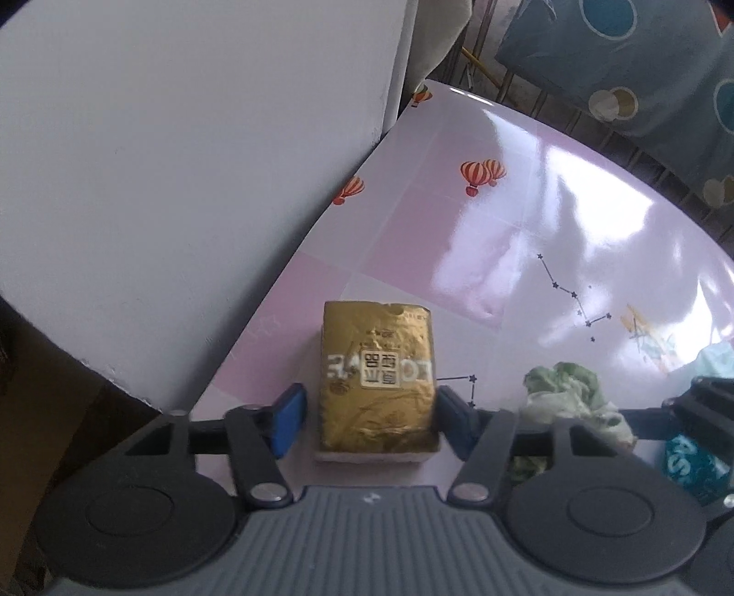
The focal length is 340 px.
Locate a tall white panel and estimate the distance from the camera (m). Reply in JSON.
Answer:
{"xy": [184, 161], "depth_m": 0.102}

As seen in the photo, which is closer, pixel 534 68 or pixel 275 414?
pixel 275 414

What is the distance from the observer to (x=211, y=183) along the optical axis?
122 mm

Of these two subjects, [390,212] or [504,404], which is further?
[390,212]

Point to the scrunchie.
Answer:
(573, 398)

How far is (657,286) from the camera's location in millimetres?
244

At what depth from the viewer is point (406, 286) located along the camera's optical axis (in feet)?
0.685

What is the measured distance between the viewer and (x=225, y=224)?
0.476 feet

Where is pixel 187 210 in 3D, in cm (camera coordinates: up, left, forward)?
(4.1, 7.4, 11.7)

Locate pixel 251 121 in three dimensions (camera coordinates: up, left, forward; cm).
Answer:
(8.2, 5.2, 12.3)

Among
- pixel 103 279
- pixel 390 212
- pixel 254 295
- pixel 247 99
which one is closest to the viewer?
pixel 103 279

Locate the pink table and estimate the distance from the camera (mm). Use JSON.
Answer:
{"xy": [481, 238], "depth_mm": 238}

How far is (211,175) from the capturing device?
12.0 cm

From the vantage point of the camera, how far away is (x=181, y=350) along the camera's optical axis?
15.6 centimetres

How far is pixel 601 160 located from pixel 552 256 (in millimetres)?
232

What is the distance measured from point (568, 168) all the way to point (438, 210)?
0.631 feet

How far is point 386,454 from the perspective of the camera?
0.122m

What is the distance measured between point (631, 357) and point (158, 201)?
30.0cm

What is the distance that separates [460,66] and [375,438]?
1.380 m

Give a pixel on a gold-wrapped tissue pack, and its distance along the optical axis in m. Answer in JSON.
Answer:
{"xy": [378, 381], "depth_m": 0.131}

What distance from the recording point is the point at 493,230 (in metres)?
0.243
